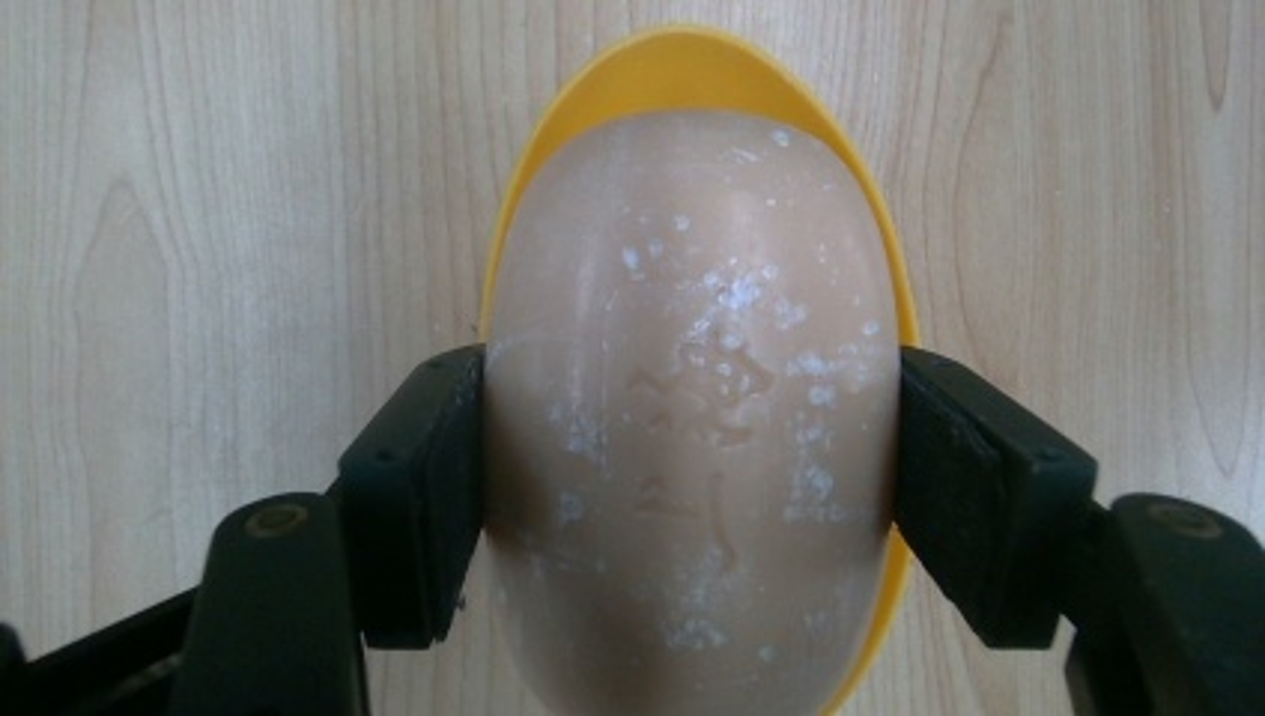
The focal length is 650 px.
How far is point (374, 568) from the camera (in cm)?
6.8
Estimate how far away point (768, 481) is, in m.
0.075
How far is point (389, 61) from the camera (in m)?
0.162
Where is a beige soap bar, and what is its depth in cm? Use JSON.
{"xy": [696, 362], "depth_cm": 7.3}
